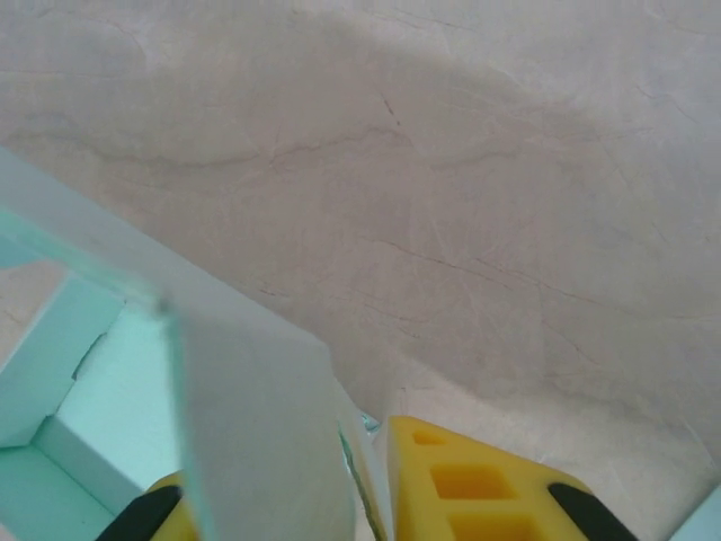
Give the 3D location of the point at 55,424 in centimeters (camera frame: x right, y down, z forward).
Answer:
(-14.8, 7.5, 21.6)

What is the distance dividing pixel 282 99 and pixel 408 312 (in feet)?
0.457

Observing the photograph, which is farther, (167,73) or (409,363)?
(167,73)

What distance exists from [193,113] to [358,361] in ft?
0.568

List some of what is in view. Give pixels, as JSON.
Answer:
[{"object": "pale wall panel", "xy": [259, 428]}]

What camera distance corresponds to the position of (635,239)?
193mm

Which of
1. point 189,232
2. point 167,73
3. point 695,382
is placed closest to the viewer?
point 695,382

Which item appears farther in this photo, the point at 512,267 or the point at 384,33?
the point at 384,33

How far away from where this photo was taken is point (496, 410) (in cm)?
18.7

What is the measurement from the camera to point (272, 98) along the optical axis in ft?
0.817

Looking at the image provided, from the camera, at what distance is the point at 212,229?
235 millimetres

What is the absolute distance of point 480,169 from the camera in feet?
0.705

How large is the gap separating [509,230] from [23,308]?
0.264m

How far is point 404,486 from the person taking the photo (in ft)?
0.214

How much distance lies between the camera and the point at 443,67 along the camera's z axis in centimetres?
23.3

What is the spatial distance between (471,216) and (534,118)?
0.059 metres

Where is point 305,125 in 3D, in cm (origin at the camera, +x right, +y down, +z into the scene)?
(-2.7, -7.9, 24.0)

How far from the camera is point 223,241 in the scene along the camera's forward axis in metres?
0.232
